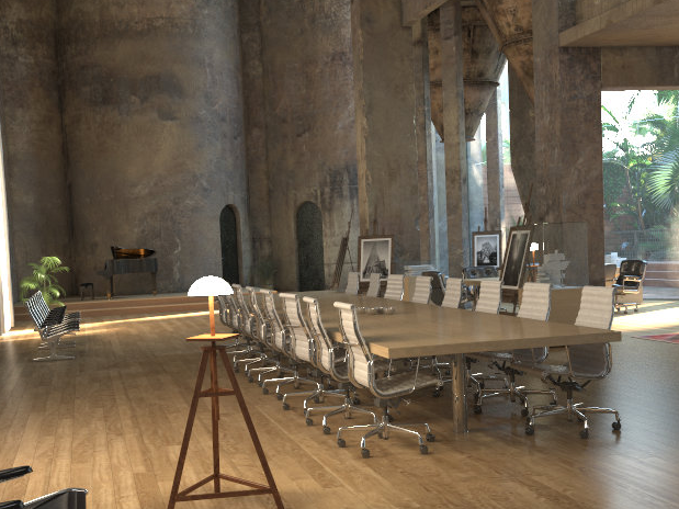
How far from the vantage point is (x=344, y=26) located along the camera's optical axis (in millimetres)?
26329

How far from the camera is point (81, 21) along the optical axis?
25216 mm

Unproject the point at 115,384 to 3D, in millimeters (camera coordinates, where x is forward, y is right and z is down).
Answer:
(10400, -2456, 1425)

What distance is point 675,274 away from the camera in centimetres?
3692

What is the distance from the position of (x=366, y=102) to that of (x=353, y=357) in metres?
13.4

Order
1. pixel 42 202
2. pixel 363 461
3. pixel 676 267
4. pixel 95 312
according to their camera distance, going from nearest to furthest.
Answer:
pixel 363 461 → pixel 95 312 → pixel 42 202 → pixel 676 267

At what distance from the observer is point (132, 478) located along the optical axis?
5979 millimetres

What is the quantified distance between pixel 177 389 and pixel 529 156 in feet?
41.2

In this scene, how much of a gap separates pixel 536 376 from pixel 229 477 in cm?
504

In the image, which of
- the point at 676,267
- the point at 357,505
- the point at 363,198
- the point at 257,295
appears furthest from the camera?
the point at 676,267

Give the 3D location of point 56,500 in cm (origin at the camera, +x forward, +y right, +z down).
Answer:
(392, -119, 103)

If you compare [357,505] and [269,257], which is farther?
[269,257]

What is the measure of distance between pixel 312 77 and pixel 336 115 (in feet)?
4.07

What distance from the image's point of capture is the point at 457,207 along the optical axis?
19261 millimetres

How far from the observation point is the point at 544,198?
1359 cm

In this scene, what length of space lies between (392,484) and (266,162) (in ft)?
74.0

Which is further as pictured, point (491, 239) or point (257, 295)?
point (491, 239)

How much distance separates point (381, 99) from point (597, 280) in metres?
7.81

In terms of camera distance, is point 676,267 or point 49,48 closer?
point 49,48

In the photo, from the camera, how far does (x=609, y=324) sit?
6.84 metres

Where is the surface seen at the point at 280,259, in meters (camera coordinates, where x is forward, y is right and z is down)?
(27.35, -1.68, 0.15)

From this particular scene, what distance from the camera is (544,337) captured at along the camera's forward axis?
247 inches

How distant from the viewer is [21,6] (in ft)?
80.9
